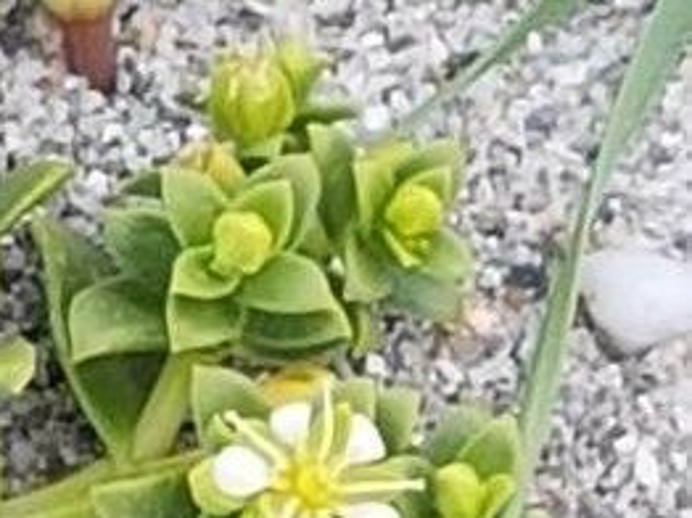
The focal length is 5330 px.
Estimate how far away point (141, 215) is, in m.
0.291
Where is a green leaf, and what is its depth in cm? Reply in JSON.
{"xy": [104, 376], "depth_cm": 29.7}
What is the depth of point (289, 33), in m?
0.310
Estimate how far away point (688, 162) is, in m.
0.311
